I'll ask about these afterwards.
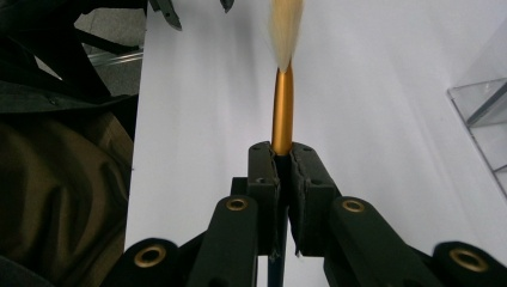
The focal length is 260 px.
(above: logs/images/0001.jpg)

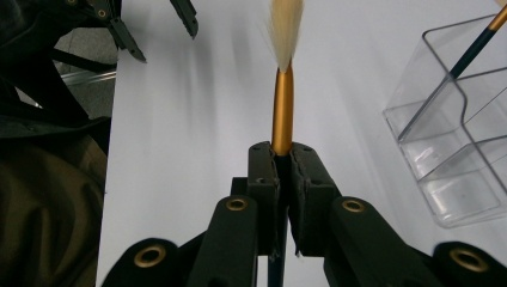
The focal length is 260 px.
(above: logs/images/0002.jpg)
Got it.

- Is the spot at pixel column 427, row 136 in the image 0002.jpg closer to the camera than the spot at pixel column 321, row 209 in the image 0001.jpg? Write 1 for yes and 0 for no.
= 0
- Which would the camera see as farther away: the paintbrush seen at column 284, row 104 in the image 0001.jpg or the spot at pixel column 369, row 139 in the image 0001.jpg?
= spot at pixel column 369, row 139 in the image 0001.jpg
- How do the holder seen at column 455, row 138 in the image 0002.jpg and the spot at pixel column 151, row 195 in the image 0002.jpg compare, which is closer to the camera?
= holder seen at column 455, row 138 in the image 0002.jpg
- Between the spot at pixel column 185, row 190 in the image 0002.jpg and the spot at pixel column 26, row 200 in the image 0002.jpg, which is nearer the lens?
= spot at pixel column 185, row 190 in the image 0002.jpg
